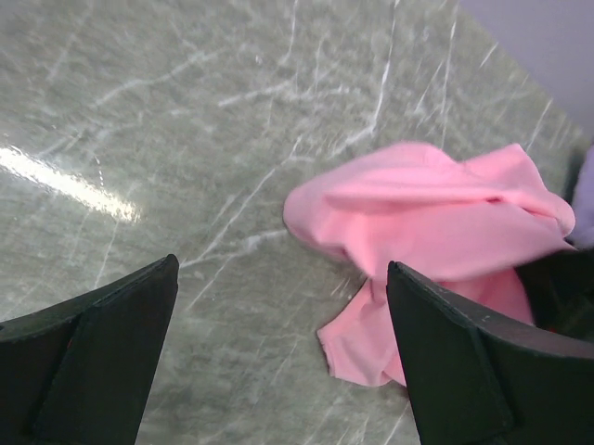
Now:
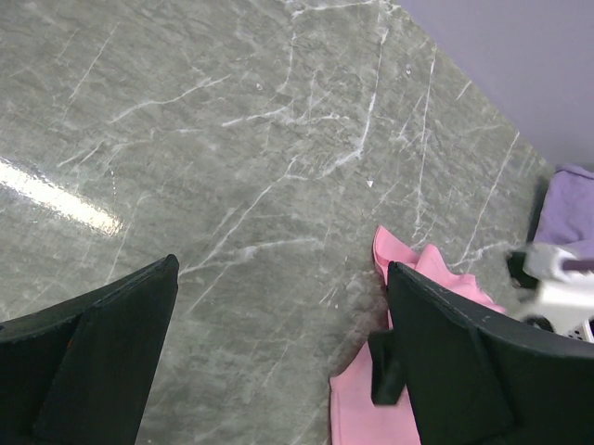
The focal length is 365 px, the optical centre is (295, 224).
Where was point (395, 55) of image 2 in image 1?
[411, 18]
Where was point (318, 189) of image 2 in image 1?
[327, 171]
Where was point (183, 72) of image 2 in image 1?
[172, 47]
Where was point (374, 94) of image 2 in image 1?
[388, 63]
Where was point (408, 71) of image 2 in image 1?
[426, 36]
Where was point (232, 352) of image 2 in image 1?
[237, 350]
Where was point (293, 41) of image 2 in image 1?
[296, 6]
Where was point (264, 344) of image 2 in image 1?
[271, 340]
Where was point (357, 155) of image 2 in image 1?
[370, 132]
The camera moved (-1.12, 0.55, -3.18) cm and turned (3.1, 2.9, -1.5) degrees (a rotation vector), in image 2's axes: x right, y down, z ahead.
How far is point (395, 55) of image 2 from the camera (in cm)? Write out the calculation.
In image 1: (411, 18)
Lens distortion: small
Corrected for the turn = (411, 18) rotated by (-3.1, -2.9, 1.5) degrees = (393, 49)
Disparity in y = 49 − 55 = -6 px, too small to triangulate
Estimated depth ≈ 51.6 cm
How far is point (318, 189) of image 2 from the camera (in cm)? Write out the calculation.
In image 1: (327, 171)
Lens distortion: small
Corrected for the turn = (327, 171) rotated by (-3.1, -2.9, 1.5) degrees = (309, 192)
Disparity in x = 309 − 318 = -9 px, too small to triangulate
Estimated depth ≈ 41.7 cm
